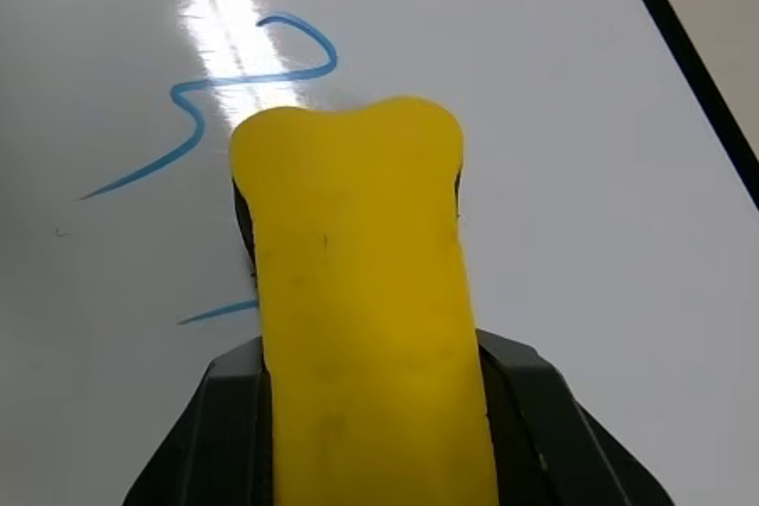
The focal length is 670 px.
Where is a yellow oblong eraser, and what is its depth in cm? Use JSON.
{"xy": [382, 451], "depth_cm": 7.7}
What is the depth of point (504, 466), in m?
0.076
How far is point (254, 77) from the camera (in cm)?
13.6
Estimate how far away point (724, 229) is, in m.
0.137
